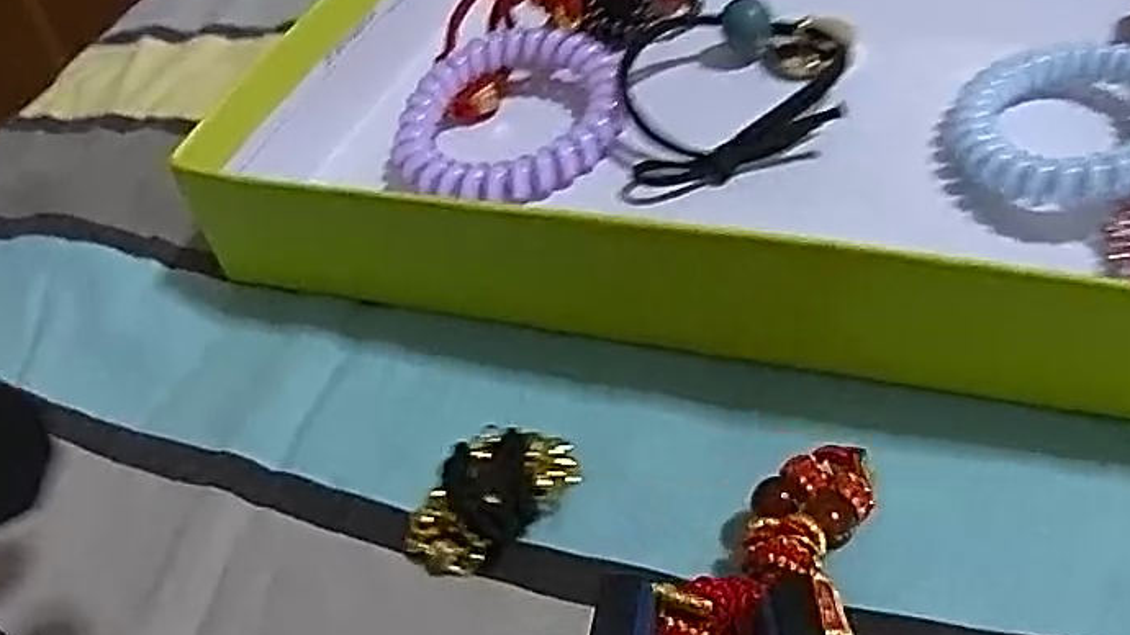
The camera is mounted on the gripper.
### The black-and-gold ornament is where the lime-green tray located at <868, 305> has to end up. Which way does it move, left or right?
left

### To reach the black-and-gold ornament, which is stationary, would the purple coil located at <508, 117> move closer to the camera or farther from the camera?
closer

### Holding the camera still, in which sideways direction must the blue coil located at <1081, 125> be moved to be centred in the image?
left

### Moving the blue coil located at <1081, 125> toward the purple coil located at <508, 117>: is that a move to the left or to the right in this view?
left

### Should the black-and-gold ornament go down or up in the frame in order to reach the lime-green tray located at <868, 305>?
up

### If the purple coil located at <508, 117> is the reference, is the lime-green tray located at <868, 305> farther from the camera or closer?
closer

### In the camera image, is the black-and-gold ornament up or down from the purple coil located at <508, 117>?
down

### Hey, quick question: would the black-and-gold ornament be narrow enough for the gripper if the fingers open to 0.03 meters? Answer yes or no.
yes

